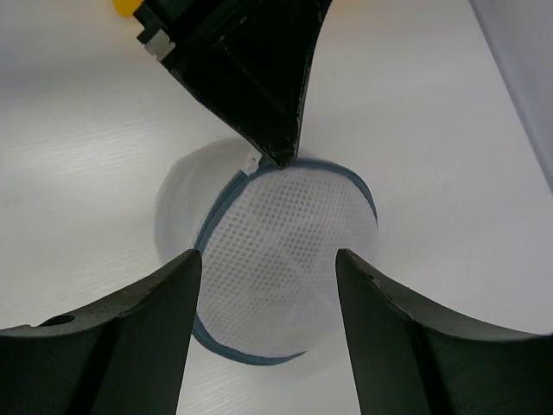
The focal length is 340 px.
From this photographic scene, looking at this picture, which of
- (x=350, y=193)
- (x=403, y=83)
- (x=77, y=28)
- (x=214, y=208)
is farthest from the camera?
(x=403, y=83)

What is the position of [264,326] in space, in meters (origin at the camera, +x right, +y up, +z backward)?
(-0.008, -0.082, -0.238)

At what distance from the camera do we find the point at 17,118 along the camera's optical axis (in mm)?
345

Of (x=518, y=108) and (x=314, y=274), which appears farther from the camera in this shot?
(x=518, y=108)

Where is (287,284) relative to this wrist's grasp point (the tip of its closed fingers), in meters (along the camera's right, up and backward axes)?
(0.011, -0.030, -0.081)

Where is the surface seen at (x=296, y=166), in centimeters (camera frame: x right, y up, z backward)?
(1.2, 2.7, -20.8)

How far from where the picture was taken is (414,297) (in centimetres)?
9.2

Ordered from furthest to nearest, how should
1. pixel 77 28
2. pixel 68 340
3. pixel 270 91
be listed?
1. pixel 77 28
2. pixel 270 91
3. pixel 68 340

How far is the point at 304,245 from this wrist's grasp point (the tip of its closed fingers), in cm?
7.7

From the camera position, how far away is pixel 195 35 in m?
0.126

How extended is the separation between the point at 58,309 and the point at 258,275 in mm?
230

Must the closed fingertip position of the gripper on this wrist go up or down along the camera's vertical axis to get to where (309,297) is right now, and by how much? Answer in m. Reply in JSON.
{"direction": "down", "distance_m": 0.042}

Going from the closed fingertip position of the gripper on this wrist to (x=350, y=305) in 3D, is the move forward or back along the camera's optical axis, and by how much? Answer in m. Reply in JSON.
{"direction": "back", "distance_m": 0.027}

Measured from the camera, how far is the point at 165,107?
1.243 ft

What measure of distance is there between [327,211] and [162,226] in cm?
20.3

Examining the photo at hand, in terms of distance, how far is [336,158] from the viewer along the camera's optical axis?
1.351 ft

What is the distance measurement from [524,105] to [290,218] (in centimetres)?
47.6

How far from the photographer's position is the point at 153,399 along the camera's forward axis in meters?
0.090

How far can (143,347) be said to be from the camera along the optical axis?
0.272ft

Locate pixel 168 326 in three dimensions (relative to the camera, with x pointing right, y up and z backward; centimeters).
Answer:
(-3.3, -3.5, -10.1)

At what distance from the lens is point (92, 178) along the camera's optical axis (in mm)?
350

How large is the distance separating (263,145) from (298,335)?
15.2 cm

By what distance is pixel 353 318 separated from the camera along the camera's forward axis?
0.387ft

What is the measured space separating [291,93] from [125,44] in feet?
1.035

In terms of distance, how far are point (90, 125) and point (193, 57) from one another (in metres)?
0.284

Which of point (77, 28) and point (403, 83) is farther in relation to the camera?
point (403, 83)
